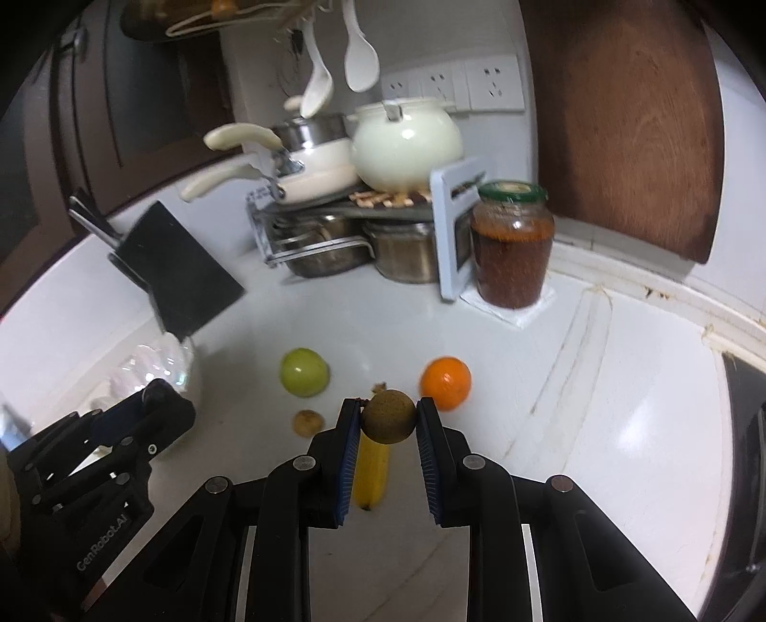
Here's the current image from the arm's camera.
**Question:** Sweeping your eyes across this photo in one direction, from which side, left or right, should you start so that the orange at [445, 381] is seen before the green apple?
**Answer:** Right.

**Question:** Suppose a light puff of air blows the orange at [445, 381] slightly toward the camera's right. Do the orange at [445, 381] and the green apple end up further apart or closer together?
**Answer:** Further apart.

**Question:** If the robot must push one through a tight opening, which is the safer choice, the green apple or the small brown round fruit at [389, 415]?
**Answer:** The small brown round fruit.

